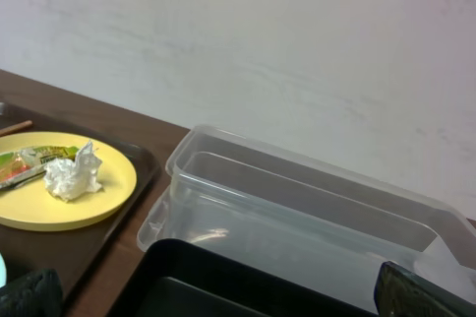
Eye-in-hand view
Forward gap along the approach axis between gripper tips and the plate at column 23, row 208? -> 20.7 centimetres
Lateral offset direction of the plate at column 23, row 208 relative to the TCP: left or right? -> left
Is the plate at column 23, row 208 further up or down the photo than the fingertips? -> up
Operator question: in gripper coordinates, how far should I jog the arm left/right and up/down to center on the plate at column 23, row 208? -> 19.4 centimetres to the left, 9.3 centimetres down
